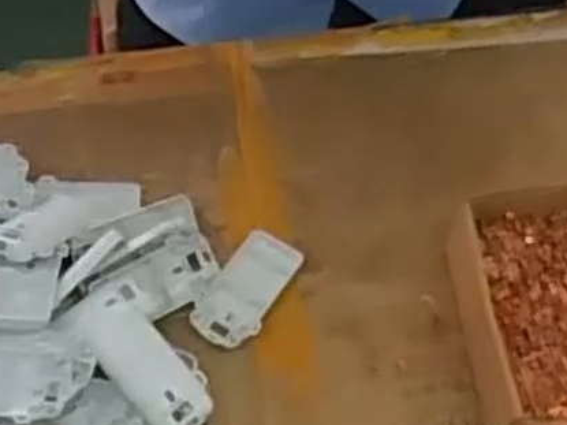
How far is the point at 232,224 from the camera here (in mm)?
806

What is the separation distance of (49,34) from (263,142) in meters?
1.101

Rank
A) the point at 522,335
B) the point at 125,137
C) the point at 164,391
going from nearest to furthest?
the point at 164,391 < the point at 522,335 < the point at 125,137

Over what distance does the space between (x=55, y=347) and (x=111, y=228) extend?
103 mm

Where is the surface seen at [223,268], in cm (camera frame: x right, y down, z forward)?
(-4.4, 4.1, 77.7)

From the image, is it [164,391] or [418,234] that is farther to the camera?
[418,234]

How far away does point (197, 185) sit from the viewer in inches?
32.20

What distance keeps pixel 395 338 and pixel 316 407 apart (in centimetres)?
8.1

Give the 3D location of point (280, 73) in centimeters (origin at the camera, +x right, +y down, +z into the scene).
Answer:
(-0.3, -11.5, 87.6)

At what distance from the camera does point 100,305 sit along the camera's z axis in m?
0.714

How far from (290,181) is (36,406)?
274mm

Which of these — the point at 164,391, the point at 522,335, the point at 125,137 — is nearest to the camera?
the point at 164,391

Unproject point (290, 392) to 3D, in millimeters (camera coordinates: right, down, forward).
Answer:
(5, 127, 743)

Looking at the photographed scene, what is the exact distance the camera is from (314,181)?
0.829m

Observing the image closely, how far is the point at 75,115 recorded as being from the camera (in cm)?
84.3

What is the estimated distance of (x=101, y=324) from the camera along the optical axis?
2.309 ft

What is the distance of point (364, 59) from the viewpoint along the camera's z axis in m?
0.896

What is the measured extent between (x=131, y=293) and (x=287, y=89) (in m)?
0.240

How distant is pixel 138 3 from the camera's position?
3.520 feet

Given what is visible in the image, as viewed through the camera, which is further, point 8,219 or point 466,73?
point 466,73

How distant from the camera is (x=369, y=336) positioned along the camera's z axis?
77.0 cm

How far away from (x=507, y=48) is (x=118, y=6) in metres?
0.433
